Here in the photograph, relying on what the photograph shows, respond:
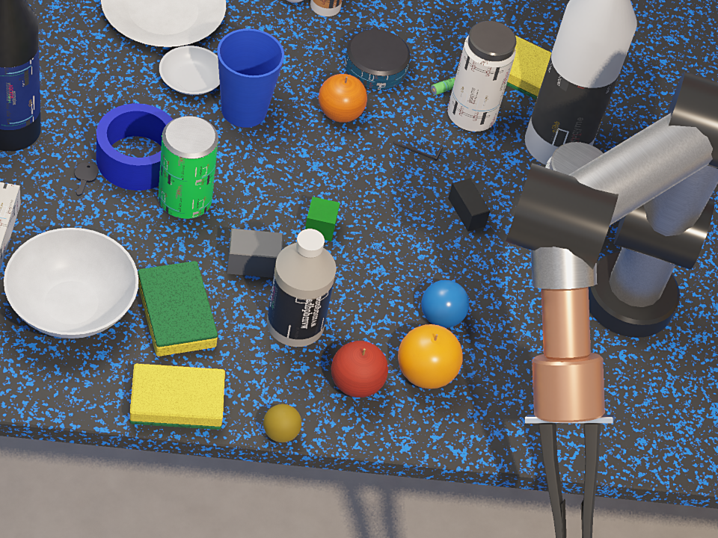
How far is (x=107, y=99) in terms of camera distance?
215.0cm

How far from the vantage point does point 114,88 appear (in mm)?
2164

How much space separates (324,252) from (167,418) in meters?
0.254

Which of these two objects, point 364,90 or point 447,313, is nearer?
point 447,313

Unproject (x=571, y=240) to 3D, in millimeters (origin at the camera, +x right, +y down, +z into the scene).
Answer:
(212, -28, 1671)

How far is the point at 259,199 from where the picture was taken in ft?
6.842

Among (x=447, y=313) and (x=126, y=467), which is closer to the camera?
(x=447, y=313)

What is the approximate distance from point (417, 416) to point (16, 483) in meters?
1.056

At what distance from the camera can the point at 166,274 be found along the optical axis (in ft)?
6.450

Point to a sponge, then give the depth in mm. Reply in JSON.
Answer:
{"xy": [176, 308], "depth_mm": 1939}

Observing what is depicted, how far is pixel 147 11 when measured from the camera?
2.248 metres

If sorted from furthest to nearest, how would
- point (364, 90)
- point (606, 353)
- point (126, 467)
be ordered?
1. point (126, 467)
2. point (364, 90)
3. point (606, 353)

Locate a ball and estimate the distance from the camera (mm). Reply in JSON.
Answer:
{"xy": [445, 303], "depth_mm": 1963}

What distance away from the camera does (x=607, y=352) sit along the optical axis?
2.016 m

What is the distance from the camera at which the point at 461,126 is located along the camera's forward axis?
219.4 centimetres

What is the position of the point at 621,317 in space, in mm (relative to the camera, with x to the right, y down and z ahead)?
(315, 58, 2009)

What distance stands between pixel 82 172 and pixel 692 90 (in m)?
0.772

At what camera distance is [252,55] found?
2.138m

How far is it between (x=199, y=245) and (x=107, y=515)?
859mm
